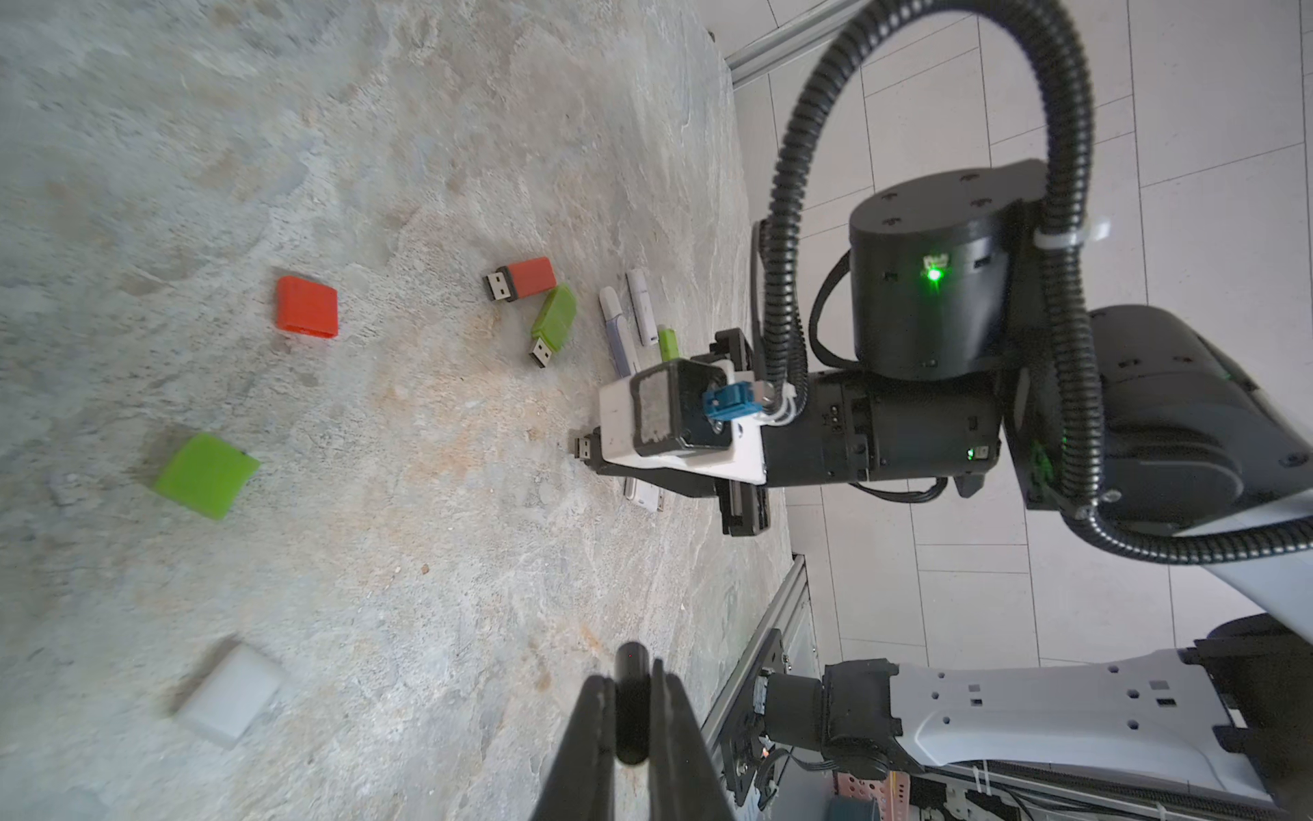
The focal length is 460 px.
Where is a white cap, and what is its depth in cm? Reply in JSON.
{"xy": [231, 693], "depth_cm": 13.2}
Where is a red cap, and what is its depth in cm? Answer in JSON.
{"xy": [308, 306], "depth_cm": 15.4}
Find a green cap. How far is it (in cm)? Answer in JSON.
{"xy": [206, 475], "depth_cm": 12.7}
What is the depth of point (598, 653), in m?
0.276
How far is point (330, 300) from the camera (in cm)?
15.9
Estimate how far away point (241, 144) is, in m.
0.146
